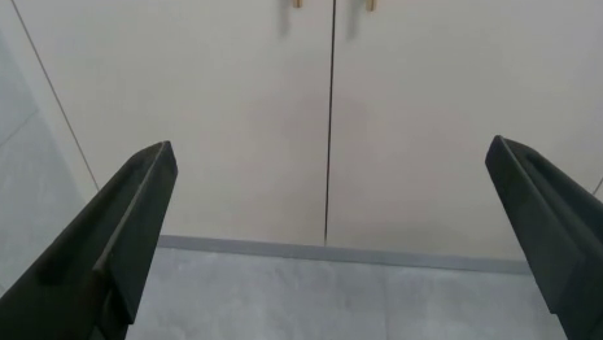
Query: Find the depth of the spot at (40, 64). Use centimeters.
Result: around 57.8 cm
Query: What's the range from the camera to the spot at (555, 34), in centimeters?
Result: around 48.5 cm
Query: hey which is further back, the spot at (121, 147) or the spot at (476, 31)
Result: the spot at (121, 147)
Query: The spot at (476, 31) and the spot at (555, 34): distance, in centimeters?
Result: around 9.1 cm
Query: Is the spot at (472, 238) further away from the camera than the spot at (253, 60)?
Result: yes
Query: What's the straight distance from the spot at (121, 147) over to the spot at (253, 60), in centimeters?
Result: around 27.3 cm
Query: How far is the spot at (219, 295) to the spot at (472, 238), in centimeters?
Result: around 48.8 cm
Query: how about the spot at (219, 295), is it farther than 50 cm from the camera
Result: yes
